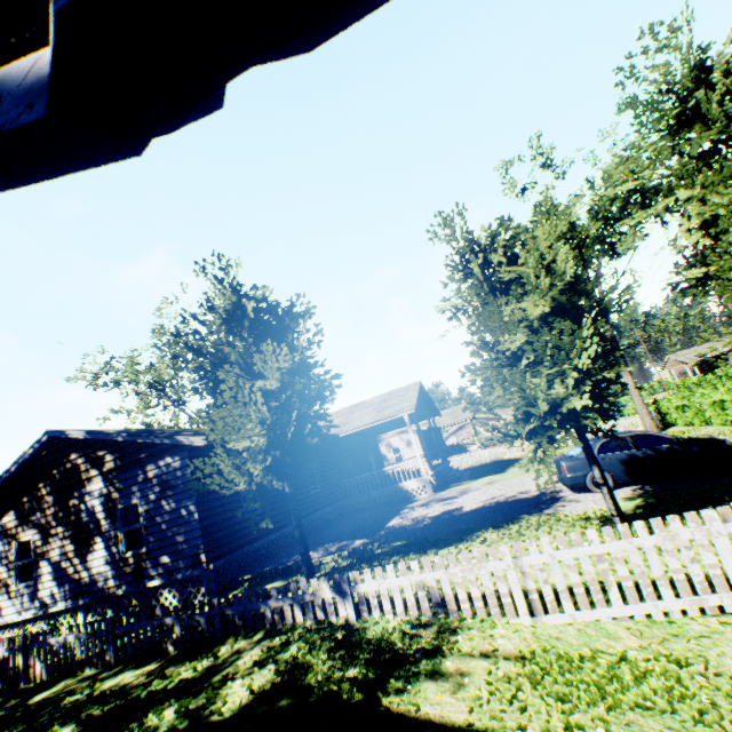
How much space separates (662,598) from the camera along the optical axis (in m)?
4.96

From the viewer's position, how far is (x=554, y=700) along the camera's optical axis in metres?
3.92

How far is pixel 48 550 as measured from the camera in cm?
1255

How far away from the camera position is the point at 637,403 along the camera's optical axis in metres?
26.6

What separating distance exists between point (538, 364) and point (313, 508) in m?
13.4

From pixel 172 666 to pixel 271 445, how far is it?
4133 millimetres

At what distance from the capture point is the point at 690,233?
7570 millimetres

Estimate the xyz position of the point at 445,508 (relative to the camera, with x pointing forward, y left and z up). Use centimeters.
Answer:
(1410, -306, -549)

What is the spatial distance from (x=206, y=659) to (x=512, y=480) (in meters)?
14.6

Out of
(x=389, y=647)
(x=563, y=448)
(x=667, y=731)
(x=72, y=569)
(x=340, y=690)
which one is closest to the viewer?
(x=667, y=731)

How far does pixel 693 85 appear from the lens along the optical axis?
6.91m

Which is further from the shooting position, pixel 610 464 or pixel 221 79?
pixel 610 464

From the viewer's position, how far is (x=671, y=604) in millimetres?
4875

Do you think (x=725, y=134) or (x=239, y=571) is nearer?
(x=725, y=134)

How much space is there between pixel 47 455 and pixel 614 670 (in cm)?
1706

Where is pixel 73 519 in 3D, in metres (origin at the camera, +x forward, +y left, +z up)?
(12.41, 9.91, -5.21)

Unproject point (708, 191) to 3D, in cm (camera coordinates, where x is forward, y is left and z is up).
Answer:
(732, -685, 349)

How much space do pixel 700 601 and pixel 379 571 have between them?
4.39m

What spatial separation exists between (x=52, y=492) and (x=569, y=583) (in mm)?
16032

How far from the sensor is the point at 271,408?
321 inches

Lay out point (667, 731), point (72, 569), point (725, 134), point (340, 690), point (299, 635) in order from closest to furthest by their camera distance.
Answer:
1. point (667, 731)
2. point (340, 690)
3. point (299, 635)
4. point (725, 134)
5. point (72, 569)

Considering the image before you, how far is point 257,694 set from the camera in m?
4.90

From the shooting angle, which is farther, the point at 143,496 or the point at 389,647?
the point at 143,496
